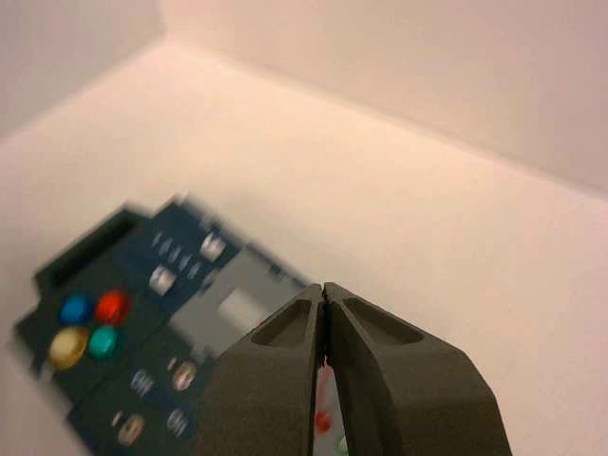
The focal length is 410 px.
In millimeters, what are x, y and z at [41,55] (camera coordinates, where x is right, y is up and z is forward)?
(-429, 282, 649)

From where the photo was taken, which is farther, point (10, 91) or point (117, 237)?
point (10, 91)

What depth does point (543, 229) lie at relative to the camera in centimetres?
50.3

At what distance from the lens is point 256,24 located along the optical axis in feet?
2.200

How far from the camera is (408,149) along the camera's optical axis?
59.9 centimetres

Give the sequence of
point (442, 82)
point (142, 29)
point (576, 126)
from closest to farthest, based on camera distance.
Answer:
point (576, 126)
point (442, 82)
point (142, 29)

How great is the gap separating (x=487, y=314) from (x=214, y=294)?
293 millimetres

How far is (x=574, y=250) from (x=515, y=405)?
0.212 m

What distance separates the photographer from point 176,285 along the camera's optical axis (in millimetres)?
382

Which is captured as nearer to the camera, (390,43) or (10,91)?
(390,43)

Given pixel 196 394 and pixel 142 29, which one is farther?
pixel 142 29

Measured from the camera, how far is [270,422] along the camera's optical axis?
0.055m

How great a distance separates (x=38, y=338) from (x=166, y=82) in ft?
1.728

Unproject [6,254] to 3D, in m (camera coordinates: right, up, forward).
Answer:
(-0.389, -0.034, 0.516)

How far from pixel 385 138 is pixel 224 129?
0.252 metres

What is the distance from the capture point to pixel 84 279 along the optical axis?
39.0 cm

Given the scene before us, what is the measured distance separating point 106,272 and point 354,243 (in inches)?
11.05

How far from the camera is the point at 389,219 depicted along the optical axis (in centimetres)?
52.4

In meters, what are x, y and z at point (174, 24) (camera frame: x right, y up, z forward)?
(-0.256, 0.404, 0.792)

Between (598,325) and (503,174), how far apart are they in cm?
22.4

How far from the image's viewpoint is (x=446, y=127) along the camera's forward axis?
0.591 metres

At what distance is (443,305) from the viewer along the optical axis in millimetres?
450

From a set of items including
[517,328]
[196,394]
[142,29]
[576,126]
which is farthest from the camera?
[142,29]
